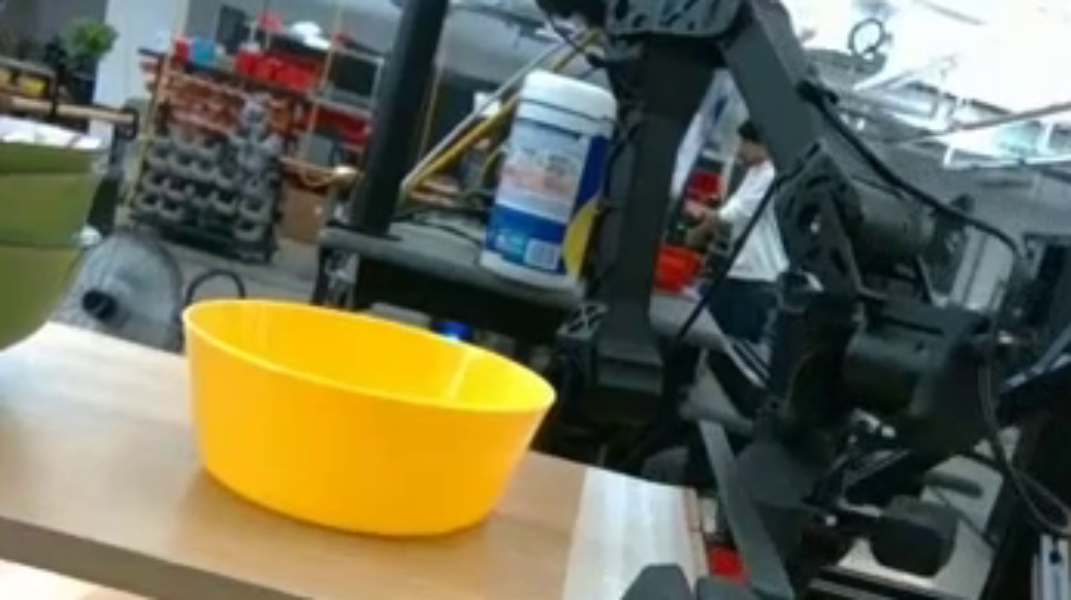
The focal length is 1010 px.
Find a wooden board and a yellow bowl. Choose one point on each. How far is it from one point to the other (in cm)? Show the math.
Wooden board: at (29, 465), depth: about 28.1 cm
Yellow bowl: at (366, 419), depth: about 27.3 cm
Offset across the image: about 9.9 cm
Depth offset = 28.1 - 27.3 = 0.8 cm
Total distance = sqrt(offset across the image^2 + depth offset^2) = sqrt(9.9^2 + 0.8^2) = 9.9 cm
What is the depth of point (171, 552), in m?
0.255
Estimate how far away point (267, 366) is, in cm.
27.4
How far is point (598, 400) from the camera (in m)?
0.721
